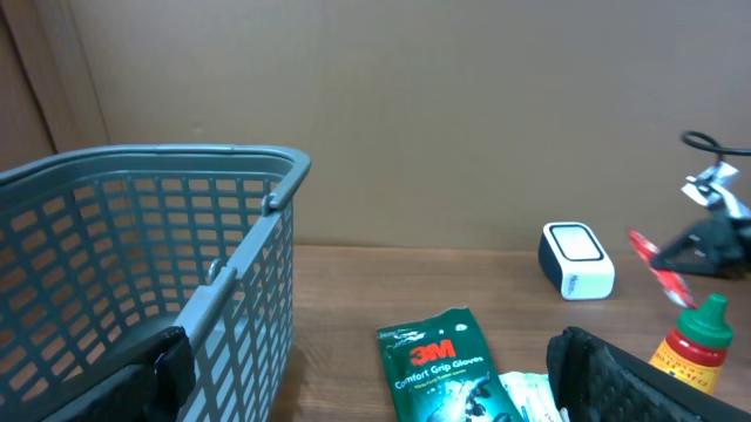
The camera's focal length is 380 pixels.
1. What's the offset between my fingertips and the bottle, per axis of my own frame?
0.281 m to the right, then 0.193 m down, then 0.177 m forward.
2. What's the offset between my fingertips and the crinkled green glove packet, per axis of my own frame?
0.078 m to the right, then 0.302 m down, then 0.249 m forward.
